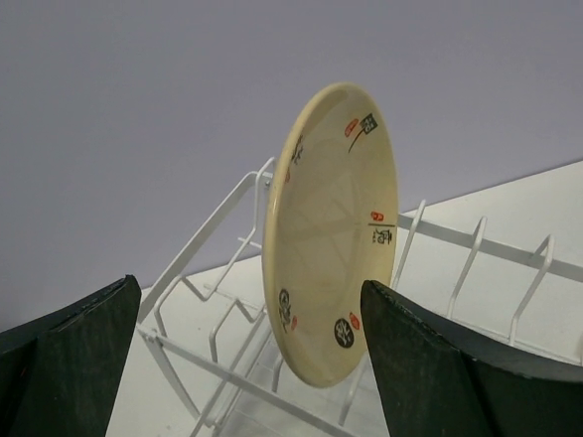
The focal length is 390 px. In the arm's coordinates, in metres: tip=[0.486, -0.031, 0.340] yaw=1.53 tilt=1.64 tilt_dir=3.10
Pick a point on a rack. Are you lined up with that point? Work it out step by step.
Rack: at (290, 427)
Spot straight below the gripper: below the image
Error right in the image ~ 0.007 m
Error up in the image ~ 0.051 m
Image right, in the arm's axes = (cos(yaw), sin(yaw)) = (cos(1.53), sin(1.53)) = (0.041, 0.999)
Image up, in the arm's axes = (-sin(yaw), cos(yaw)) = (-0.999, 0.041)
Move = error right * image right + error up * image up = 0.007 * (0.041, 0.999) + 0.051 * (-0.999, 0.041) = (-0.051, 0.009) m
New position = tip + move = (0.486, -0.031) + (-0.051, 0.009) = (0.435, -0.022) m
Distance to move = sqrt((-0.051)**2 + 0.009**2) = 0.052 m
Lined up (within 0.02 m)? 0.052 >= 0.02, so no
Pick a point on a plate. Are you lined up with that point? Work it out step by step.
Plate: at (332, 208)
Spot straight below the gripper: below the image
Error right in the image ~ 0.041 m
Error up in the image ~ 0.074 m
Image right, in the arm's axes = (cos(yaw), sin(yaw)) = (cos(1.53), sin(1.53)) = (0.041, 0.999)
Image up, in the arm's axes = (-sin(yaw), cos(yaw)) = (-0.999, 0.041)
Move = error right * image right + error up * image up = 0.041 * (0.041, 0.999) + 0.074 * (-0.999, 0.041) = (-0.072, 0.044) m
New position = tip + move = (0.486, -0.031) + (-0.072, 0.044) = (0.414, 0.013) m
Distance to move = sqrt((-0.072)**2 + 0.044**2) = 0.084 m
Lined up (within 0.02 m)? 0.084 >= 0.02, so no
